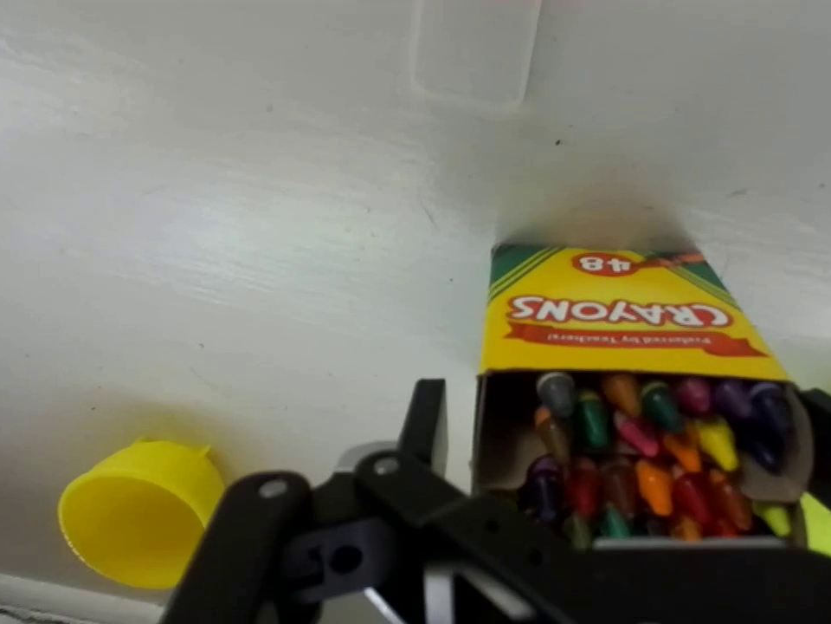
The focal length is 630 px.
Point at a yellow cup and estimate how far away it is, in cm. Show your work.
Pixel: (142, 514)
Edges: (102, 574), (169, 441)
Apparent size = √((169 - 102)² + (574 - 441)²) = 149 px
Real size ≈ 5.7 cm
Depth = focal length · real size / apparent size = 630 · 5.7 / 149 = 24.1 cm
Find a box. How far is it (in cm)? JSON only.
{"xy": [624, 334], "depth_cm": 16.0}
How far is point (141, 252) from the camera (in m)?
0.229
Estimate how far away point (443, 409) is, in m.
0.143
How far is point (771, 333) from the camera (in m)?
0.229
